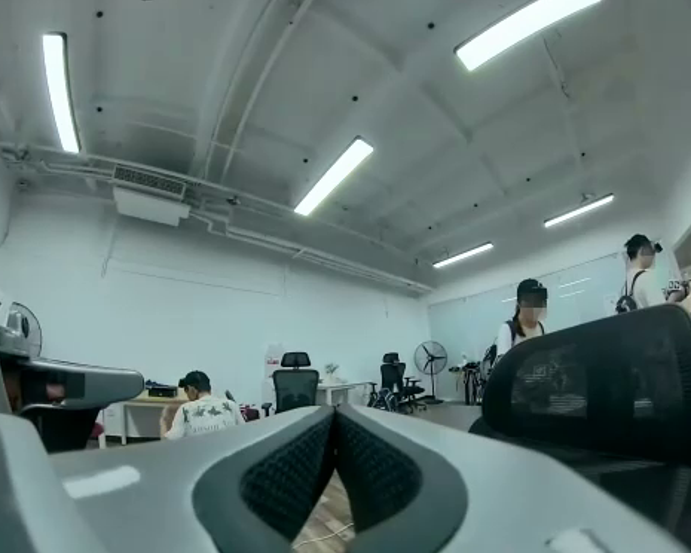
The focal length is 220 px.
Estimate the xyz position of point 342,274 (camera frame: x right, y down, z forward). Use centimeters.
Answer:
(-6.0, -4.6, 453.6)

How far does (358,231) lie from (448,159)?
2287 millimetres

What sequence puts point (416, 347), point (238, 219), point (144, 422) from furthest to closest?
point (416, 347)
point (238, 219)
point (144, 422)

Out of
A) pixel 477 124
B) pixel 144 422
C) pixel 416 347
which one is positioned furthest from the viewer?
pixel 416 347

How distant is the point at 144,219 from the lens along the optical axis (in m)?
2.560

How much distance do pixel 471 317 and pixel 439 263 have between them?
158.8 centimetres

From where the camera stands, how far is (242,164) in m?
2.846

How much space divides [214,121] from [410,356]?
551.3 centimetres

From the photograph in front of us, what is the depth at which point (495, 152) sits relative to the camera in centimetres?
278.1

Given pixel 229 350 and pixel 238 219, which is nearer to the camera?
pixel 229 350

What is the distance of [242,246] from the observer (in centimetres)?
341.8

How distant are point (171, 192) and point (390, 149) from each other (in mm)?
2821

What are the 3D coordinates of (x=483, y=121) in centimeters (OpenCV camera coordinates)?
(175.5, -199.6, 233.7)

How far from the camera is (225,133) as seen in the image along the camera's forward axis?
2.238 metres

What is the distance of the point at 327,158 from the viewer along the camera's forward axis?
2.947 metres

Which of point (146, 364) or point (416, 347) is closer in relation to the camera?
point (146, 364)

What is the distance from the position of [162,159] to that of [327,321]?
11.650ft

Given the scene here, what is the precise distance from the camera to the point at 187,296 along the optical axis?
2666mm

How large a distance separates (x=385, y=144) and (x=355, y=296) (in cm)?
281.0

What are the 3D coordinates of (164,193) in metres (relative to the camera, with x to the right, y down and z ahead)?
(-2.140, -1.027, 2.166)

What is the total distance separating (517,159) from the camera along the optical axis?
2841mm

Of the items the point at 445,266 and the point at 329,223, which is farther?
the point at 445,266

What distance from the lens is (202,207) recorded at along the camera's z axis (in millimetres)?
2617
